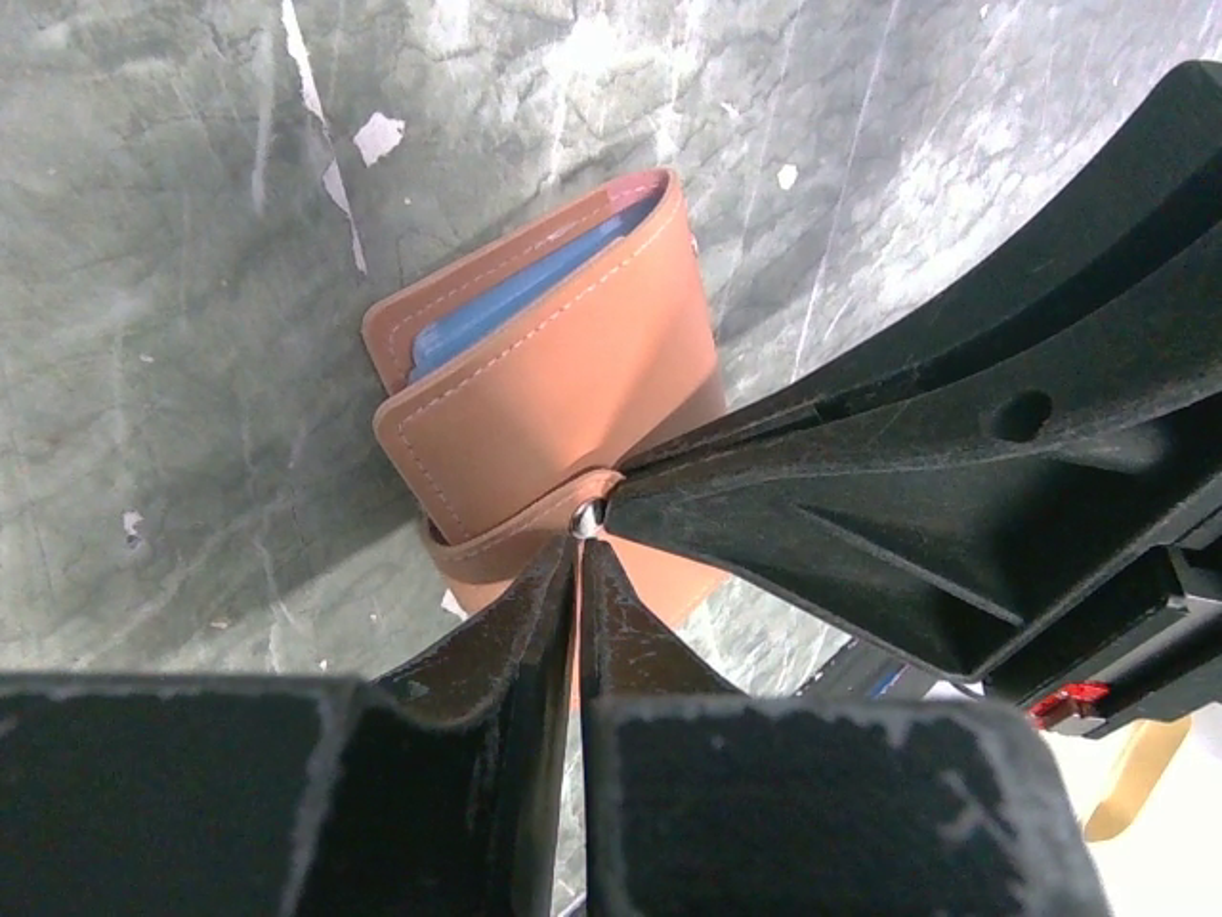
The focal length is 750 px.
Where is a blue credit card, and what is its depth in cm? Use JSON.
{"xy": [455, 333], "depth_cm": 13.5}
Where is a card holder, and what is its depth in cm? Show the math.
Position in the image: (516, 428)
Edge pixels: (491, 245), (614, 481)
Size in the image = sqrt((614 - 491)^2 + (481 - 245)^2) = 266 px
Physical size: about 5.2 cm
Distance = focal length * physical size / size in the image = 750 * 5.2 / 266 = 14.7 cm
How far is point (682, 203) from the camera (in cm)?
15.0
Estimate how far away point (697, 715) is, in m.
0.033
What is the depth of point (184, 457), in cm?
11.9
